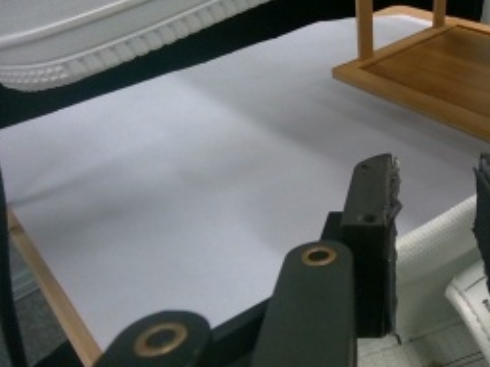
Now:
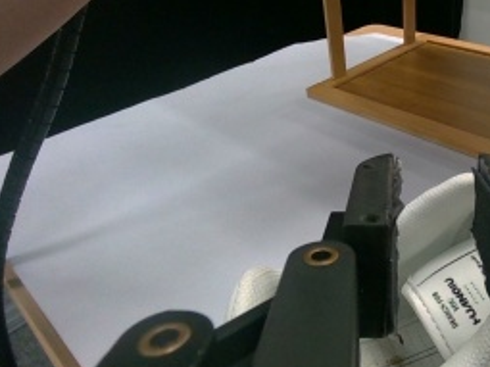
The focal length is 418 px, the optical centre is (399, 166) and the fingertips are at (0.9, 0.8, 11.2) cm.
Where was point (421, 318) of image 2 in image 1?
[470, 326]
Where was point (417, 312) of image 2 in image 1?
[466, 319]
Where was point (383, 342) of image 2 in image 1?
[419, 347]
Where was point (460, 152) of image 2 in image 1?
out of view
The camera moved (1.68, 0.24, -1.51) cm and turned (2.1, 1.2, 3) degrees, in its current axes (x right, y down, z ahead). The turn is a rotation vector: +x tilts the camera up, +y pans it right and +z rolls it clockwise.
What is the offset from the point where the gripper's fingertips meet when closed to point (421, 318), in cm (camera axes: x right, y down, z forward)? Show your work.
In image 1: (470, 326)
Lens distortion: small
Corrected for the turn = (470, 326) rotated by (-2.1, -1.2, -3) degrees = (471, 339)
Parallax in x = 471 − 421 = 50 px
Pixels from centre = 471 − 399 = 72 px
Depth = (focal length × move right − pixels from centre × move ahead) / parallax = (418 × 1.68 − 72 × (-1.51)) / 50 = (702.24 − (-108.72)) / 50 = 810.96 / 50 = 16.2 cm
Right of the camera = (x − centre x) × depth / focal length = (421 − 399) × 16.2 / 418 = 0.9 cm
Down from the camera = (y − centre y) × depth / focal length = (318 − 166) × 16.2 / 418 = 5.9 cm
Offset = (right, down, depth) − fingertips = (0.9, 5.9, 16.2) − (0.9, 0.8, 11.2) = (0.0, 5.1, 5.0) cm
Between the fingers? no
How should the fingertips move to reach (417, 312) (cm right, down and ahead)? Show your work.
In image 1: (466, 319)
Lens distortion: small
Corrected for the turn = (466, 319) rotated by (-2.1, -1.2, -3) degrees = (466, 333)
Parallax in x = 466 − 417 = 49 px
Pixels from centre = 466 − 399 = 67 px
Depth = (focal length × move right − pixels from centre × move ahead) / parallax = (418 × 1.68 − 67 × (-1.51)) / 49 = (702.24 − (-101.17)) / 49 = 803.41 / 49 = 16.4 cm
Right of the camera = (x − centre x) × depth / focal length = (417 − 399) × 16.4 / 418 = 0.7 cm
Down from the camera = (y − centre y) × depth / focal length = (312 − 166) × 16.4 / 418 = 5.7 cm
Offset = (right, down, depth) − fingertips = (0.7, 5.7, 16.4) − (0.9, 0.8, 11.2) = (-0.2, 4.9, 5.2) cm
Between the fingers? no
